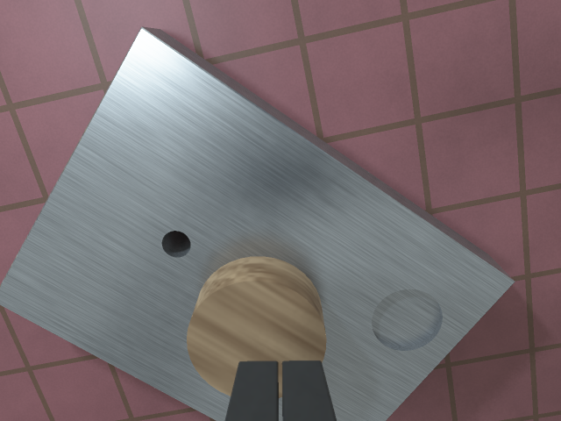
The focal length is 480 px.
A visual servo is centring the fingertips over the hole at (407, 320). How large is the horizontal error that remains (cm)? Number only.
5.9

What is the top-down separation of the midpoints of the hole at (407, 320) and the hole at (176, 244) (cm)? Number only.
10.0

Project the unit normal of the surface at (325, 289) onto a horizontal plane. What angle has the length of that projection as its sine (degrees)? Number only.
0

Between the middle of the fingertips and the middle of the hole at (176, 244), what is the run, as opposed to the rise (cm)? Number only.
4.2

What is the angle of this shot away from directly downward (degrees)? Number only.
19

